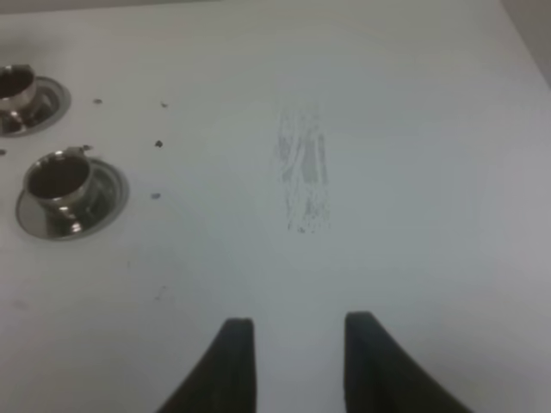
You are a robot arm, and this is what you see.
From the lens, the point at <526, 128> is about 21 in away.
In this image, the depth of the point at <149, 291> is roughly 17 in.
In this image, the depth of the point at <158, 330> is roughly 16 in.
The distance from the camera to the point at <455, 347> is 15 in.
The camera depth at the point at <325, 249> is 17 in.
The estimated depth of the point at <351, 304> from the camera is 16 in.
Going straight from the point at <158, 330> to the point at <325, 249> covers 6 in.
